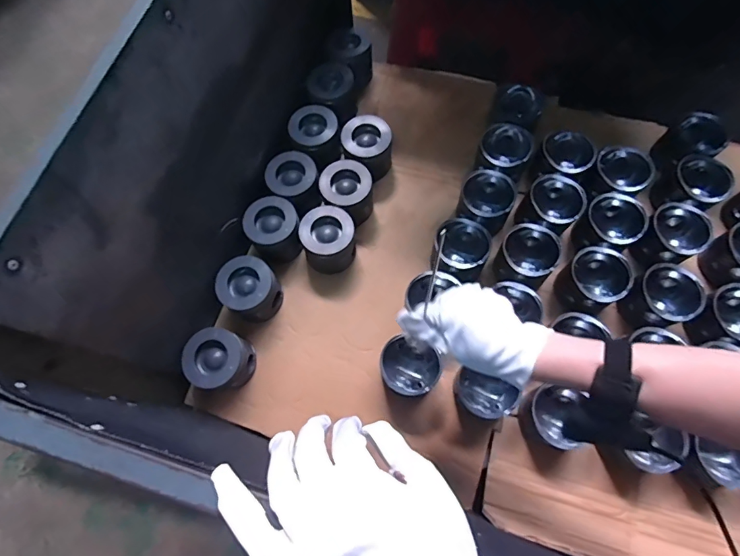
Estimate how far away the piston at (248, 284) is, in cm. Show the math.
Opposite edges: (214, 289), (282, 289)
Physical span ~ 10.5 cm
Apparent span = 282 - 214 = 68 px
Focal length ~ 440 px
Distance from the camera = focal length * physical span / apparent span = 440 * 10.5 / 68 = 67.9 cm
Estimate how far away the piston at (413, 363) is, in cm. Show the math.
Opposite edges: (403, 335), (403, 396)
Physical span ~ 8.9 cm
Apparent span = 396 - 335 = 61 px
Distance from the camera = focal length * physical span / apparent span = 440 * 8.9 / 61 = 64.2 cm
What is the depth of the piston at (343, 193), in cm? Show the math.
Opposite edges: (356, 161), (356, 226)
Physical span ~ 10.9 cm
Apparent span = 226 - 161 = 65 px
Distance from the camera = focal length * physical span / apparent span = 440 * 10.9 / 65 = 73.8 cm
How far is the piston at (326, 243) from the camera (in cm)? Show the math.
Opposite edges: (327, 205), (327, 274)
Physical span ~ 11.1 cm
Apparent span = 274 - 205 = 69 px
Distance from the camera = focal length * physical span / apparent span = 440 * 11.1 / 69 = 70.8 cm
